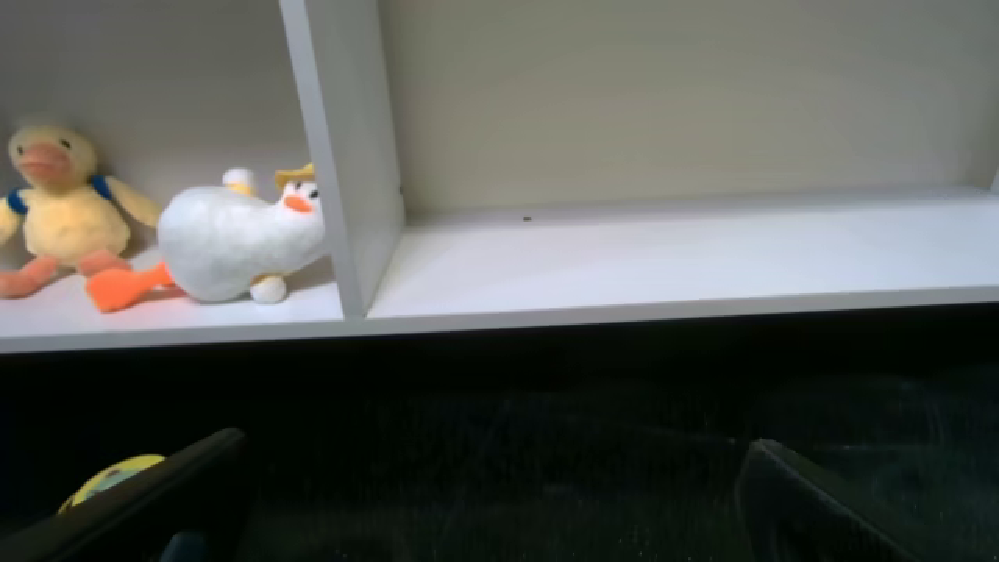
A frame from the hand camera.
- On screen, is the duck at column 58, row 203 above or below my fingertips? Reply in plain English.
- In the image, the duck at column 58, row 203 is above the fingertips.
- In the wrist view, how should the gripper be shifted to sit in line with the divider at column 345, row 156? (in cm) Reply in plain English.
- The horizontal and vertical correction to target the divider at column 345, row 156 is 9.1 cm to the left and 0.1 cm up.
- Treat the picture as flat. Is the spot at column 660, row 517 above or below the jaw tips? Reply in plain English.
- The spot at column 660, row 517 appears below the jaw tips in the picture.
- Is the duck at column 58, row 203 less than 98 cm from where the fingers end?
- Yes.
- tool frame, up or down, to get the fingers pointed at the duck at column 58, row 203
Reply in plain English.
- To aim directly at the duck at column 58, row 203, the end effector must shift, in its own frame, down.
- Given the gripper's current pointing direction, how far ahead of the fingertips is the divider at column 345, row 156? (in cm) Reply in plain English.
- The fingertips would draw even with the divider at column 345, row 156 after a forward move of 21.7 cm.
